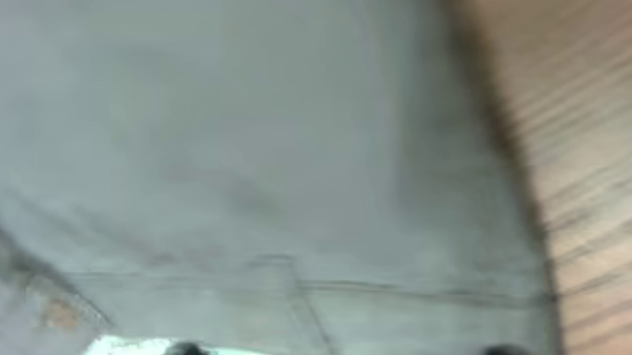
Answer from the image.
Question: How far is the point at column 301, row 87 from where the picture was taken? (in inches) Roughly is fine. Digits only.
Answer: 7

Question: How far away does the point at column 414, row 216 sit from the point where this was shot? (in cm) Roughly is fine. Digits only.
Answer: 19

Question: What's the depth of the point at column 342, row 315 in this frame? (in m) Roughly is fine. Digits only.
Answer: 0.23

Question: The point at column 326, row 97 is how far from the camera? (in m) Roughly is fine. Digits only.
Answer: 0.18

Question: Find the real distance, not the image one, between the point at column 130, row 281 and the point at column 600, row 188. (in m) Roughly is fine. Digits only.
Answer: 0.18

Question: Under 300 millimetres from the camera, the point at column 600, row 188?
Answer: yes

